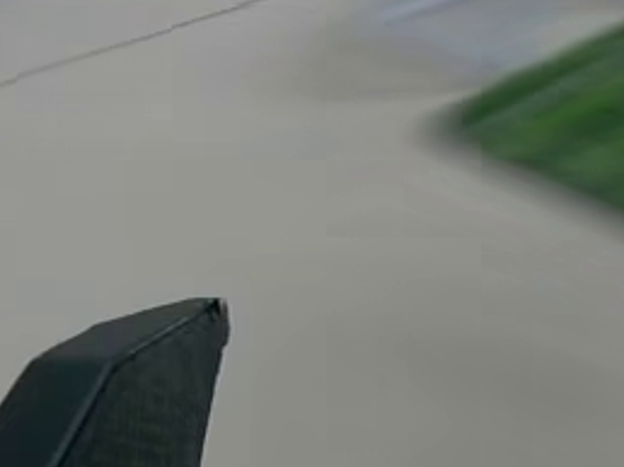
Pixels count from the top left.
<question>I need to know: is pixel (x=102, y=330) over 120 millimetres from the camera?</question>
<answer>nope</answer>
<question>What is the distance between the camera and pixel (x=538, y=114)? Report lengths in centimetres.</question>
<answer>27.2 centimetres</answer>
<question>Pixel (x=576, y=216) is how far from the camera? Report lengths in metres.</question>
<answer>0.229 metres</answer>
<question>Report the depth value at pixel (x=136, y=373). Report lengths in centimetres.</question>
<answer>8.1 centimetres</answer>
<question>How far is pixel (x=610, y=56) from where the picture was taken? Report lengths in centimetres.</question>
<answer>30.2 centimetres</answer>
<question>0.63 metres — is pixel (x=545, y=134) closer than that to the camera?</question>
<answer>yep</answer>
